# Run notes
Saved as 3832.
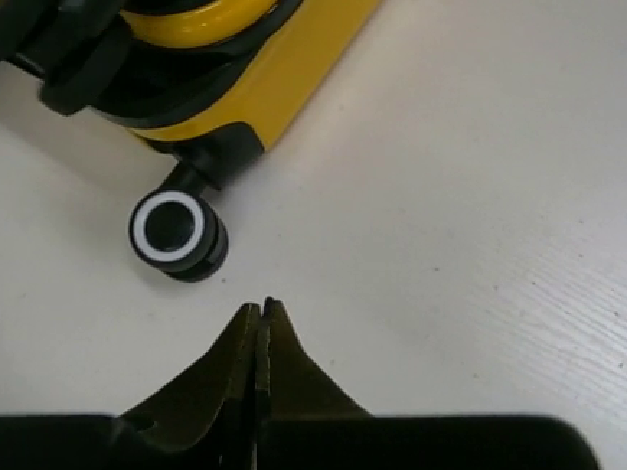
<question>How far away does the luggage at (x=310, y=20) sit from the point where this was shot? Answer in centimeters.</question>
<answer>About 34.1 cm from the camera.</answer>
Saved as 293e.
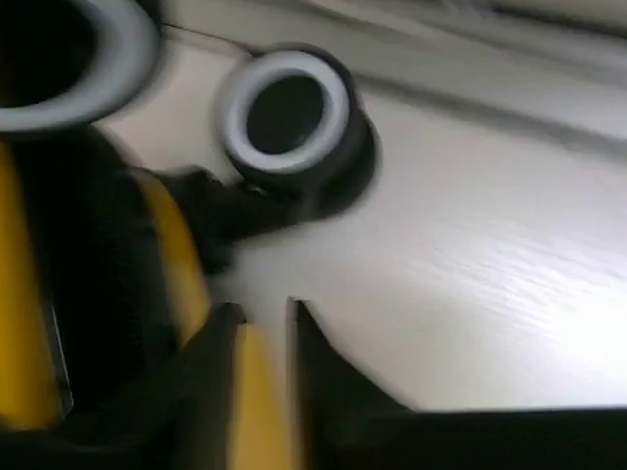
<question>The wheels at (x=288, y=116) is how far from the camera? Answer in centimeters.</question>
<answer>It's 22.8 cm away.</answer>
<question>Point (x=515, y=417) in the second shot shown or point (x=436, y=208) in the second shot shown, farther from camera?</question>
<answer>point (x=436, y=208) in the second shot shown</answer>
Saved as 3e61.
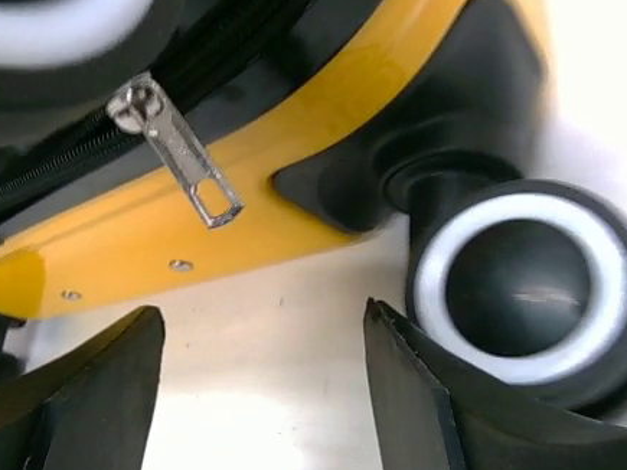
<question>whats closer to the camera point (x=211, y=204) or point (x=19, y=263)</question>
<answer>Point (x=211, y=204), by the look of it.</answer>
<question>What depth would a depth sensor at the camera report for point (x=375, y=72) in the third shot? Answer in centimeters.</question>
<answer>Somewhere near 14.3 cm.</answer>
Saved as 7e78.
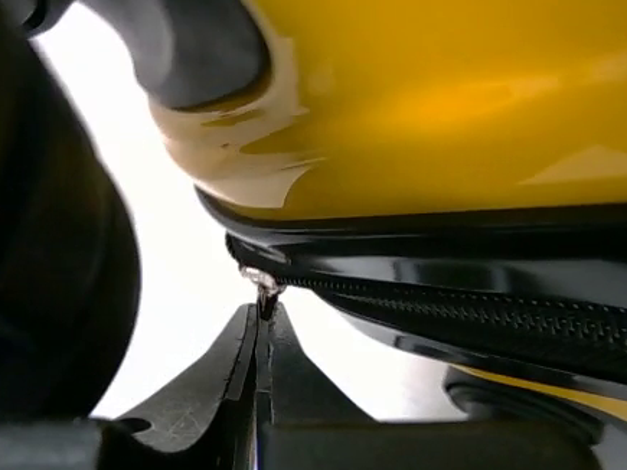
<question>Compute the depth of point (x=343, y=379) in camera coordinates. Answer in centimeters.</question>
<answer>About 24.7 cm.</answer>
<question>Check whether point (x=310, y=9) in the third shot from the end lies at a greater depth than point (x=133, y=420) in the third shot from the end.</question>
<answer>yep</answer>
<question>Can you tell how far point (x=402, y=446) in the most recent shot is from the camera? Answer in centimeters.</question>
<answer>I'd estimate 3.3 cm.</answer>
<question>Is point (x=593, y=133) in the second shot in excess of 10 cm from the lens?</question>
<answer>yep</answer>
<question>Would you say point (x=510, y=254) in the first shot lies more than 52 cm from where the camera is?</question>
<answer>nope</answer>
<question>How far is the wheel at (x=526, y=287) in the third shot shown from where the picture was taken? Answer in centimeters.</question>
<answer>Looks like 14.5 cm.</answer>
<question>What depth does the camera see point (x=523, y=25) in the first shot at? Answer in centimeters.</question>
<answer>Maybe 39.3 cm.</answer>
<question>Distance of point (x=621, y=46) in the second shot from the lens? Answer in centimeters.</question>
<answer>Somewhere near 24.6 cm.</answer>
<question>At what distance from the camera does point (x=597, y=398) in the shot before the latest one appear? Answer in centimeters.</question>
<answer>13.3 cm, roughly.</answer>
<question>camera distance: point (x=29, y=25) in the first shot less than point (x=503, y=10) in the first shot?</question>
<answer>yep</answer>
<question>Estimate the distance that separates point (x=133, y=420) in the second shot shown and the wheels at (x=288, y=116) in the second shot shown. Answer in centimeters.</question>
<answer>Best guess: 17.1 cm.</answer>
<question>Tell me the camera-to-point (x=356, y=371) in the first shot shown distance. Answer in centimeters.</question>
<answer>Roughly 34.0 cm.</answer>
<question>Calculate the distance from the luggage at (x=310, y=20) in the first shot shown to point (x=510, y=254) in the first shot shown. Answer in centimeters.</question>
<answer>Somewhere around 18.3 cm.</answer>
